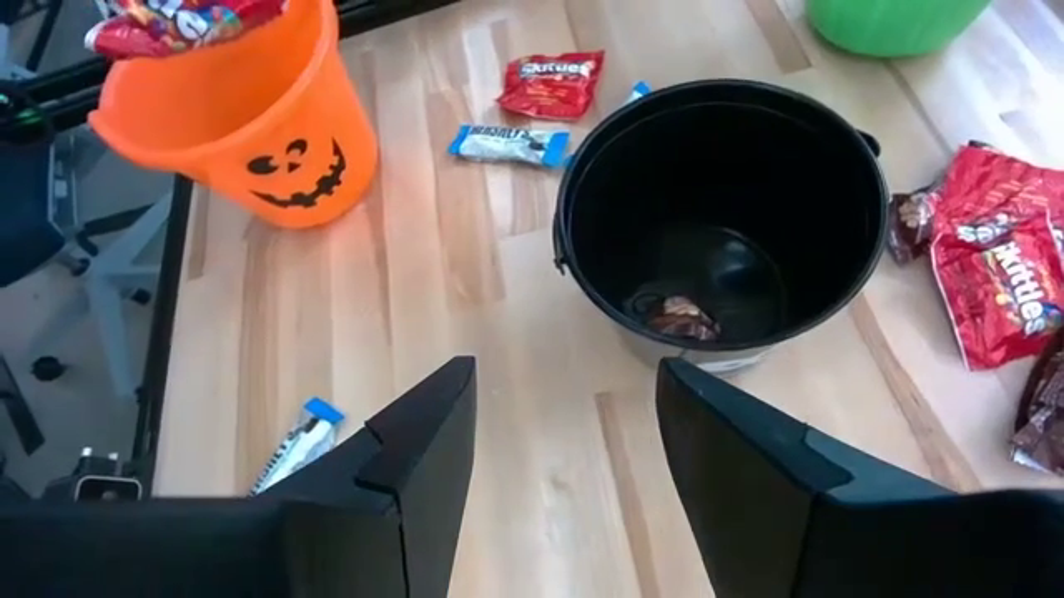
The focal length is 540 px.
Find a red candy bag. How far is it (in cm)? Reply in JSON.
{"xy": [552, 82], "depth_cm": 44.3}
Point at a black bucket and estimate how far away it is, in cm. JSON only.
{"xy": [722, 196], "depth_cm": 34.3}
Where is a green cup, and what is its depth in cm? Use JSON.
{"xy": [876, 27], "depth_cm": 36.3}
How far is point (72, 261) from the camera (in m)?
1.383
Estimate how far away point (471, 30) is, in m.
0.507
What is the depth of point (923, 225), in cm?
32.3
